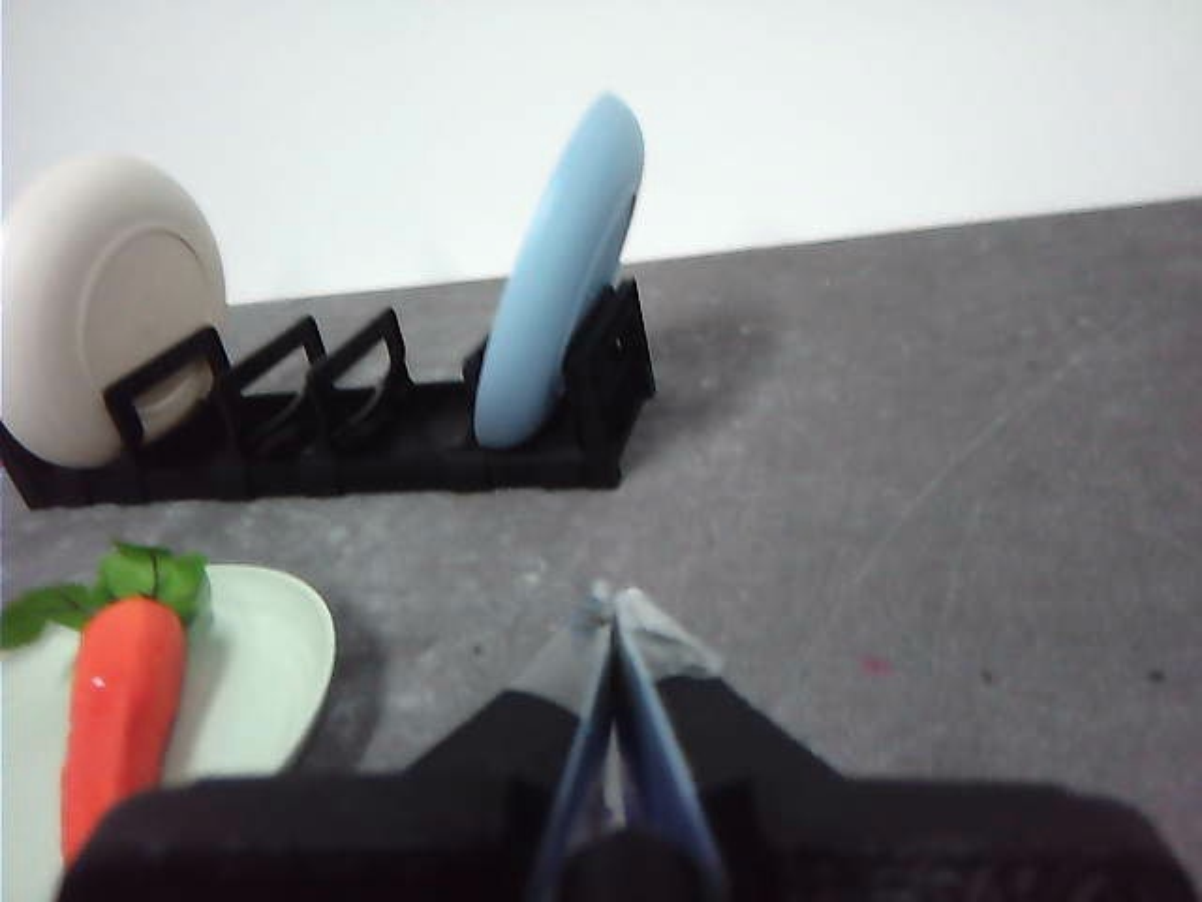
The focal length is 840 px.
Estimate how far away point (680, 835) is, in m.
0.082
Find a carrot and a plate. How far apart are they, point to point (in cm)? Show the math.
Carrot: at (126, 684), depth: about 32.9 cm
Plate: at (573, 243), depth: about 37.8 cm
Difference in the image plane: about 25.0 cm
Depth difference = 37.8 - 32.9 = 4.9 cm
Distance = sqrt(difference in the image plane^2 + depth difference^2) = sqrt(25.0^2 + 4.9^2) = 25.5 cm
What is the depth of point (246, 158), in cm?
82.6
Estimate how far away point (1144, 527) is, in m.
0.351
